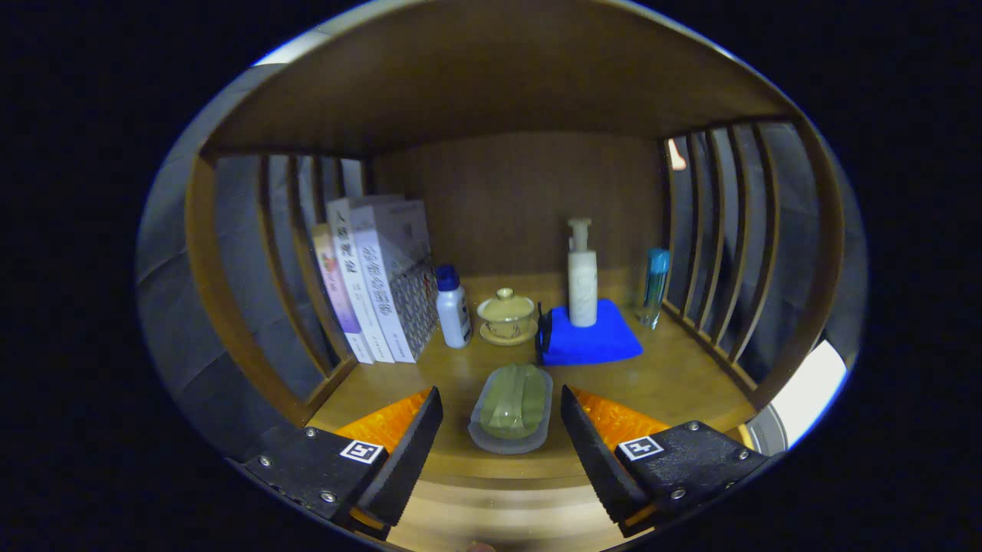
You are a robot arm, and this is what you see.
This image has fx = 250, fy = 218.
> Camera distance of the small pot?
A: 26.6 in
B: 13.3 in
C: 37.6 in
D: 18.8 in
B
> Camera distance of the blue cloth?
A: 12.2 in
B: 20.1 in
A
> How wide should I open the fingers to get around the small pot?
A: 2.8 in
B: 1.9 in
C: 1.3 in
A
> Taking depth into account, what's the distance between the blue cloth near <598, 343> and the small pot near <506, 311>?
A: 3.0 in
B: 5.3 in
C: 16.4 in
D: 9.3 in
B
